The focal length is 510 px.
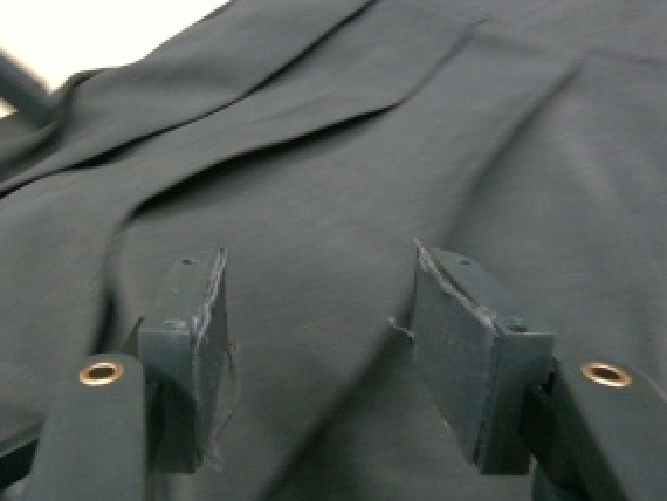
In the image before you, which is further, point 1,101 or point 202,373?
point 1,101

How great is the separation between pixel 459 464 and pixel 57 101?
0.739ft

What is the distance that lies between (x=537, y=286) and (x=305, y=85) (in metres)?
0.150

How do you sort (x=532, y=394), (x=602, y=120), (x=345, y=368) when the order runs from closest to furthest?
(x=532, y=394) → (x=345, y=368) → (x=602, y=120)

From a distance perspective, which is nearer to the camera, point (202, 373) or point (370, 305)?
point (202, 373)

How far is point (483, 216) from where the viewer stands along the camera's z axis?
223 millimetres

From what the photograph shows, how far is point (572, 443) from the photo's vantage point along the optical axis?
6.4 centimetres

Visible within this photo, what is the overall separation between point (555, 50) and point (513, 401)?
259 mm

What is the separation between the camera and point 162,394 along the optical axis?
0.071m

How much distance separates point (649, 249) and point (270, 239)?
0.151m

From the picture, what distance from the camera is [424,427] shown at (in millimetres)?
175

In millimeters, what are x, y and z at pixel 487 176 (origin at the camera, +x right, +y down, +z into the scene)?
(67, -33, 234)

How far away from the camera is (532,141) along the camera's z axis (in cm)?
24.6

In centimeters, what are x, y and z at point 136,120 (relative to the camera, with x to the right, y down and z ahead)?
(-10.0, -6.6, 25.0)

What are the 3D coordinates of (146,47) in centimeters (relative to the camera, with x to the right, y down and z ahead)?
(-10.8, -11.7, 28.2)

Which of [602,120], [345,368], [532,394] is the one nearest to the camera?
[532,394]

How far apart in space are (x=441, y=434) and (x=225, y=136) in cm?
16.2

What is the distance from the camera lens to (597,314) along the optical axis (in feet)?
0.656

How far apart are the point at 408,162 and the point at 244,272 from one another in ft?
0.300

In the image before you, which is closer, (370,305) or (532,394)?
(532,394)

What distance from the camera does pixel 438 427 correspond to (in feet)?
0.575

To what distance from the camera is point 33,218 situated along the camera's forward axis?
0.211m

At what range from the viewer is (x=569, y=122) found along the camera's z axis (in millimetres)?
254
